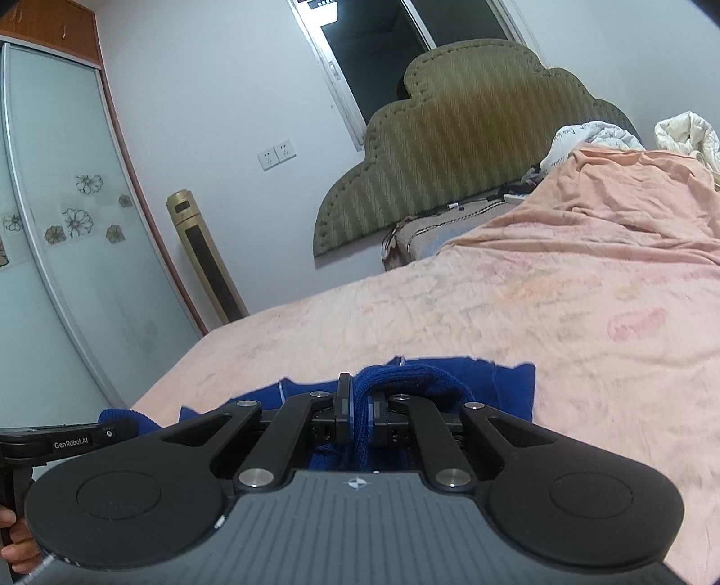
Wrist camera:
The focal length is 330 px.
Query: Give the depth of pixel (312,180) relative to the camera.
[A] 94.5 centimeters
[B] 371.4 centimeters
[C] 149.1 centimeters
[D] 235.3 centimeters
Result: C
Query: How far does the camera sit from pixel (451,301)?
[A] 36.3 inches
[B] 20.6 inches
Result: B
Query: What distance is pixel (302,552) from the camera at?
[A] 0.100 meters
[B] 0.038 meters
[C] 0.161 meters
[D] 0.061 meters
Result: B
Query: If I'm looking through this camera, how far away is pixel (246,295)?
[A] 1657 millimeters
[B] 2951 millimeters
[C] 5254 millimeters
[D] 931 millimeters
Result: A
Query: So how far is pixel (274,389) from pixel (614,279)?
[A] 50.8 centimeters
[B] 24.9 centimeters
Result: A
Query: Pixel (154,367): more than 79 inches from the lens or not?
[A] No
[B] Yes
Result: A
